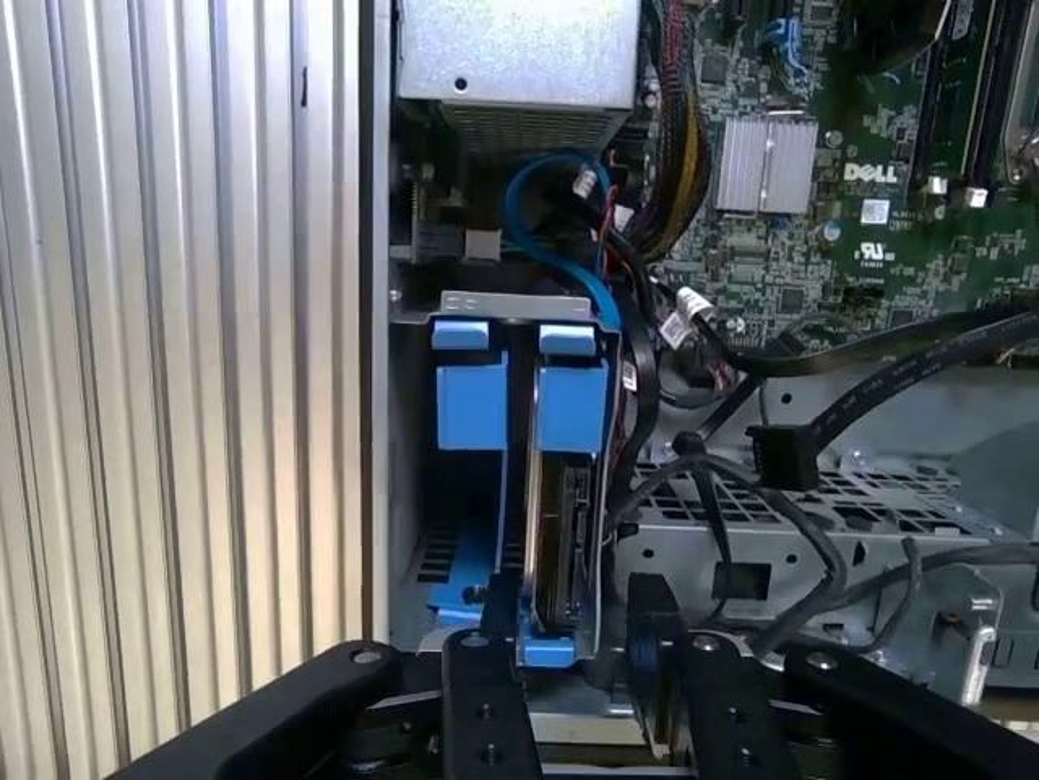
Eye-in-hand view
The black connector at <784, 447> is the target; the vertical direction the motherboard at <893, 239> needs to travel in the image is down.
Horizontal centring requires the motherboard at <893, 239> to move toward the left.
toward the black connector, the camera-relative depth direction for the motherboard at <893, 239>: closer
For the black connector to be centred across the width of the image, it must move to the left.
